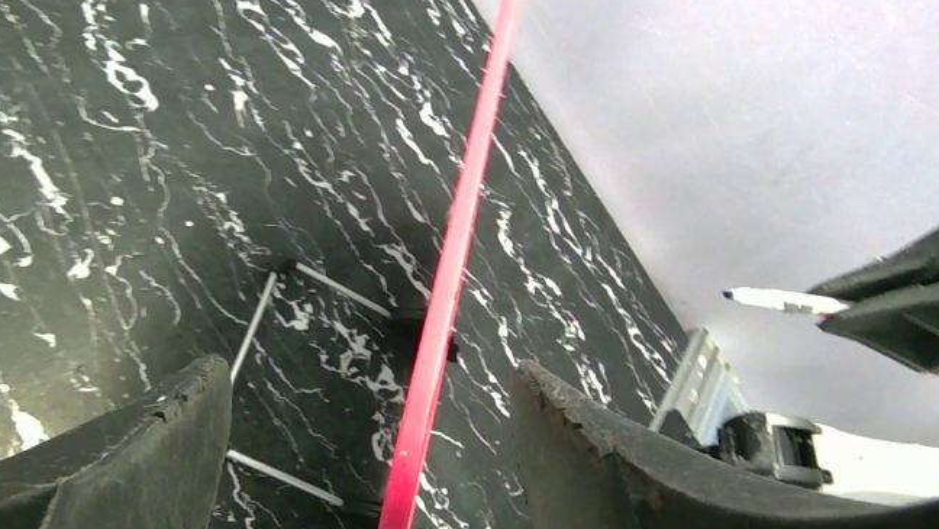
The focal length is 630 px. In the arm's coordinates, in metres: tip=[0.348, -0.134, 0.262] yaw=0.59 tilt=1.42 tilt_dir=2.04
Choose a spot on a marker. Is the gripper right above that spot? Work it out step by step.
Marker: at (796, 302)
Where the gripper would land: (74, 510)
Gap right in the picture ~ 0.241 m
Gap up in the picture ~ 0.085 m
Picture right, in the arm's axes = (cos(yaw), sin(yaw)) = (cos(0.59), sin(0.59)) = (0.831, 0.556)
Picture up, in the arm's axes = (-sin(yaw), cos(yaw)) = (-0.556, 0.831)
Move = gap right * picture right + gap up * picture up = 0.241 * (0.831, 0.556) + 0.085 * (-0.556, 0.831) = (0.153, 0.205) m
Target = tip + move = (0.348, -0.134) + (0.153, 0.205) = (0.501, 0.071) m
Length of the move = sqrt(0.153**2 + 0.205**2) = 0.256 m
Lined up (within 0.02 m)? 0.256 >= 0.02, so no
